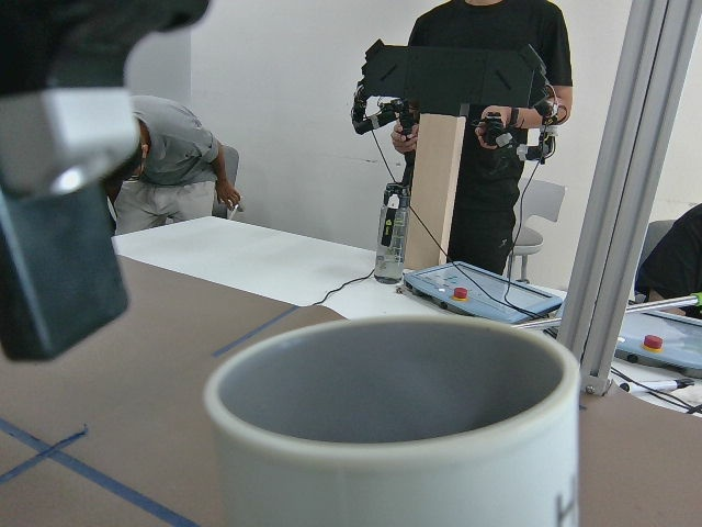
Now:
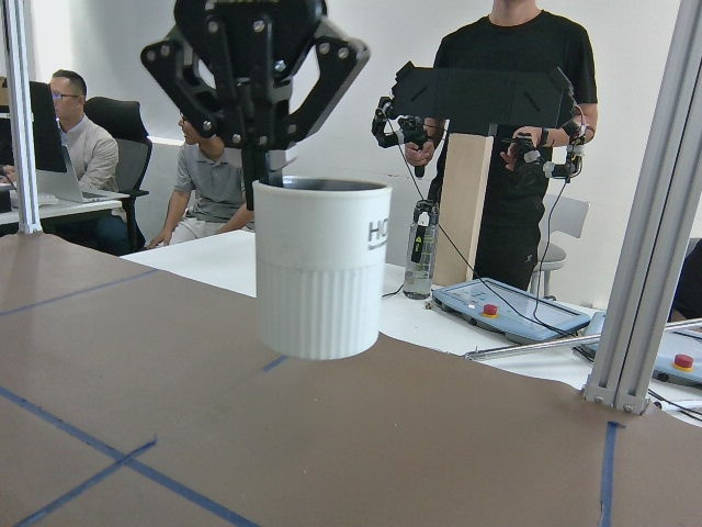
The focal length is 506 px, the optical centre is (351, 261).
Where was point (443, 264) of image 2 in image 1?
[416, 248]
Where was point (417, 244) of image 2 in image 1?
[387, 227]
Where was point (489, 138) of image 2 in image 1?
[461, 119]
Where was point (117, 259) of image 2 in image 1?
hidden
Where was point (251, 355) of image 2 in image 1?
[202, 340]
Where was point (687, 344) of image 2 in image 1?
[658, 325]
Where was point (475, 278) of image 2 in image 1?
[448, 262]
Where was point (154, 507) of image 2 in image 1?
[74, 502]
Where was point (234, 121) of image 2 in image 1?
moved
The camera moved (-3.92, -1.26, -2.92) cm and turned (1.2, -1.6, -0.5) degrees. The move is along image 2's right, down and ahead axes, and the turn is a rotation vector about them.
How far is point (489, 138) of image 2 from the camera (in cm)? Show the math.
In image 1: (461, 119)
Lens distortion: small
Without the rotation = (461, 119) rotated by (-1.2, 1.6, 0.5) degrees = (476, 131)
Disparity in x = 476 - 489 = -13 px
Pixels from centre = 476 - 351 = 125 px
Depth = (focal length × move right - pixels from centre × move ahead) / disparity = (506 × (-3.92) - 125 × (-2.92)) / (-13) = (-1983.52 - (-365)) / (-13) = -1618.52 / (-13) = 124.5 cm
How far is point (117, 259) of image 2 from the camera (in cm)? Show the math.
In image 1: hidden, so can't triangulate
Estimated depth ≈ 102.7 cm
